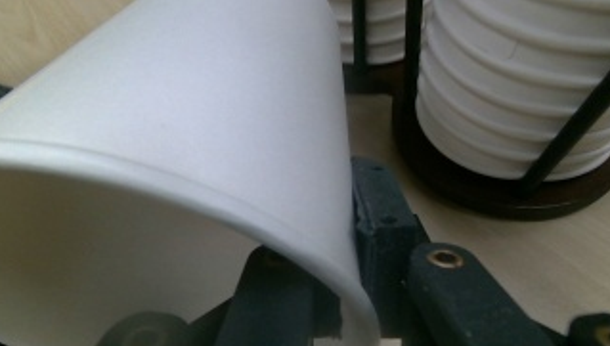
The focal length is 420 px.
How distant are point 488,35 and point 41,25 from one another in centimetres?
32.8

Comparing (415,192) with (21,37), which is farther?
(21,37)

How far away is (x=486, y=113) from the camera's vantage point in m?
0.151

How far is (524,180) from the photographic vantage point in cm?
16.5

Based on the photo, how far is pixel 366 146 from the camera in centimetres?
21.2

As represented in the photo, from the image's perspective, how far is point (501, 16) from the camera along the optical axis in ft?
0.404

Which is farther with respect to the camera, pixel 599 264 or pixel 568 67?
pixel 599 264

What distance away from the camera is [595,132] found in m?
0.147

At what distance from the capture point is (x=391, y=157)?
0.674ft

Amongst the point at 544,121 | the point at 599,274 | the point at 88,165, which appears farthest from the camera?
the point at 599,274

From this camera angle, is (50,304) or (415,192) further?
(415,192)

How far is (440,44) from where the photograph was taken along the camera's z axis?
15.5 cm

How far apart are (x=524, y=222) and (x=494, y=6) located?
98 mm

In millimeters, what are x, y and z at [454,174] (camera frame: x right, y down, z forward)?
(65, 1, 183)

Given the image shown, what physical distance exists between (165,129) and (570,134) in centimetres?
13.5

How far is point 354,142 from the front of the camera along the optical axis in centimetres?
21.4

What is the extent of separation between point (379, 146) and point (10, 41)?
0.292m

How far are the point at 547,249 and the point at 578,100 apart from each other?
0.069 meters

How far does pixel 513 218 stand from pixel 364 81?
10.1cm

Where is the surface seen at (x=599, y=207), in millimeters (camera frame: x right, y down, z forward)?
(127, 15, 179)

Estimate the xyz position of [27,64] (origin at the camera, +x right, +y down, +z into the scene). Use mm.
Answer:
(-196, -77, 290)

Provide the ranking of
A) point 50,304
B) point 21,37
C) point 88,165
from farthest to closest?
point 21,37 → point 50,304 → point 88,165

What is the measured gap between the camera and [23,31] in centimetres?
31.5
